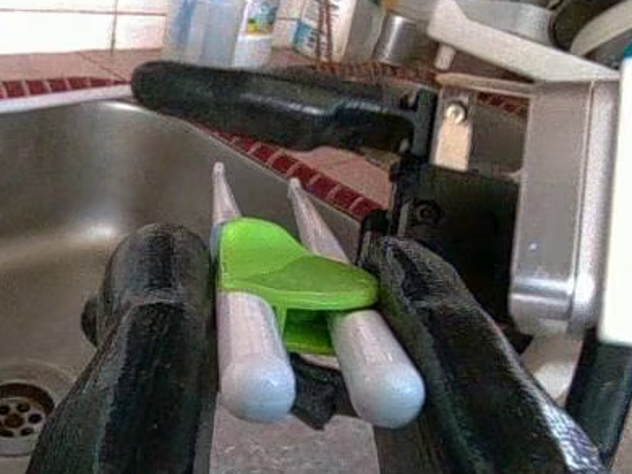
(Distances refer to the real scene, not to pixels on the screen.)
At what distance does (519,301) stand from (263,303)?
0.159ft

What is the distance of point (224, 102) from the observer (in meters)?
0.16

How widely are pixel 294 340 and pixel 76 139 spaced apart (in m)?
0.48

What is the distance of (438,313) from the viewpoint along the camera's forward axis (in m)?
0.08

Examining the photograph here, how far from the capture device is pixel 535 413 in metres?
0.07

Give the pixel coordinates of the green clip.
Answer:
(284, 275)

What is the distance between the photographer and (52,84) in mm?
501

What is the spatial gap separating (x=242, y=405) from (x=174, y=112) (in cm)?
11.6

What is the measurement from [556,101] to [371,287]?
5.0 cm

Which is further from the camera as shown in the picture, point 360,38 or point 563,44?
point 563,44

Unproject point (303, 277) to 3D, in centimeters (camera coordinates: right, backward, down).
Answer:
(-0.2, -9.4, 0.6)

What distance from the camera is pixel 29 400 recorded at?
0.43 m

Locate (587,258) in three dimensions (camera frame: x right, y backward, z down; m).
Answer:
(0.042, -0.107, 0.003)

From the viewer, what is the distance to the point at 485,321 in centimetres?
7.9

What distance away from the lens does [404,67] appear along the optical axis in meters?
0.91

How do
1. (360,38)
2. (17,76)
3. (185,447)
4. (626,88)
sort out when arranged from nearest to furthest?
(185,447) < (626,88) < (17,76) < (360,38)

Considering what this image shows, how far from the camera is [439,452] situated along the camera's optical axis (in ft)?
0.22

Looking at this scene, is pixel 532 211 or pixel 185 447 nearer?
pixel 185 447
